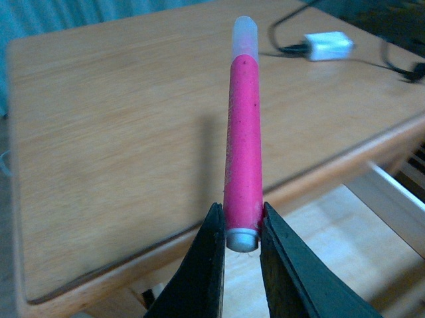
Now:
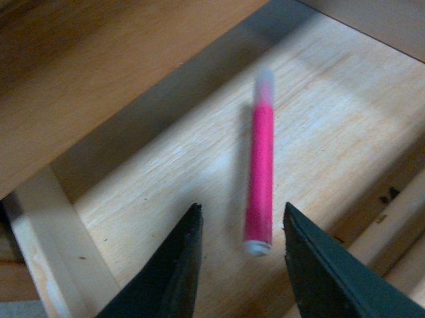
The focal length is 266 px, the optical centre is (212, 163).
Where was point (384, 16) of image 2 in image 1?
[376, 201]
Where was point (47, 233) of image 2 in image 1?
hidden
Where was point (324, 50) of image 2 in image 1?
[337, 205]
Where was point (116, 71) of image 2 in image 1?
hidden
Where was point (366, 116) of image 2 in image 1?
[358, 261]
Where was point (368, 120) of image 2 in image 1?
[360, 265]
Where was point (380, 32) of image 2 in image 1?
[373, 207]
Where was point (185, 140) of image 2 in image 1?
hidden
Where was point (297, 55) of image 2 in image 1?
[319, 204]
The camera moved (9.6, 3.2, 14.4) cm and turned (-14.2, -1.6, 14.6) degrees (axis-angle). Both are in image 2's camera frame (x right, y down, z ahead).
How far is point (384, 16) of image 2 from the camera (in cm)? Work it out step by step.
In image 1: (376, 201)
Lens distortion: small
Without the rotation = (376, 201) rotated by (14.2, 1.6, -14.6) degrees = (385, 90)
Parallax in y = 90 − 16 = 74 px
Pixels from centre = 90 − 163 = -73 px
Depth = (focal length × move down − pixels from centre × move ahead) / parallax = (266 × 3.2 − (-73) × 14.4) / 74 = (851.2 − (-1051.2)) / 74 = 1902.4 / 74 = 25.7 cm
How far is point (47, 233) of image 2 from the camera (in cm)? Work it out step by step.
In image 1: hidden, so can't triangulate
Estimated depth ≈ 17.7 cm
